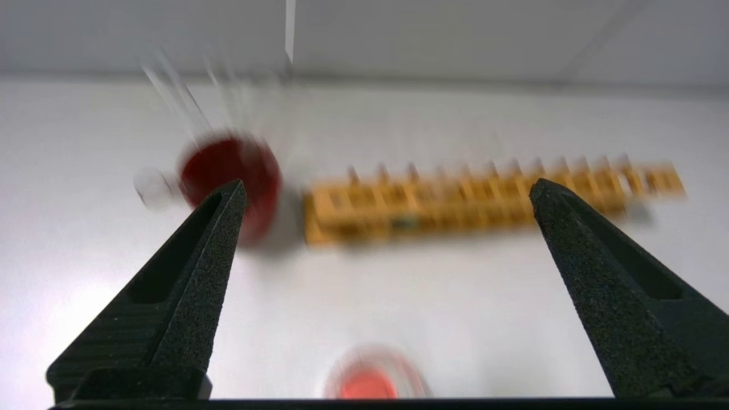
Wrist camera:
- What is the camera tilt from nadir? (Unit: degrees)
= 26
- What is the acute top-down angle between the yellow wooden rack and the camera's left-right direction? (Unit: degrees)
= 6
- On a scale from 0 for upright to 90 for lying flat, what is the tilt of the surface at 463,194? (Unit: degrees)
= 85
